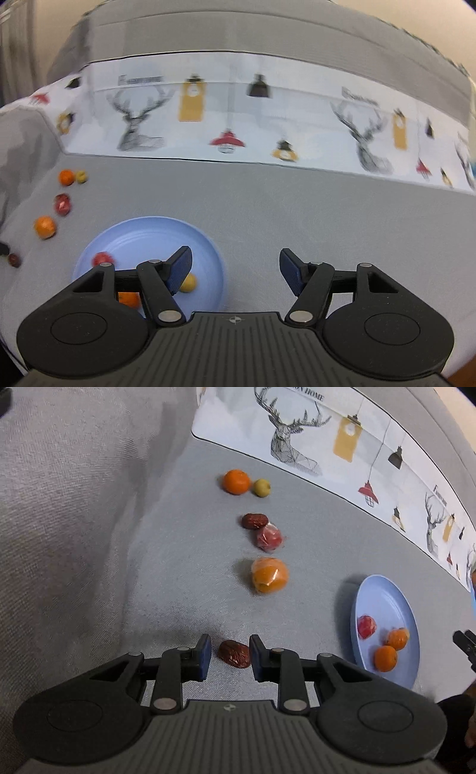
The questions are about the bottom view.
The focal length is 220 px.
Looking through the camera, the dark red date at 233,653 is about 18.1cm away.
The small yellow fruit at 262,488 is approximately 2.8cm in width.
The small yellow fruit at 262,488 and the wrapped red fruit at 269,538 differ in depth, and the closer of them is the wrapped red fruit.
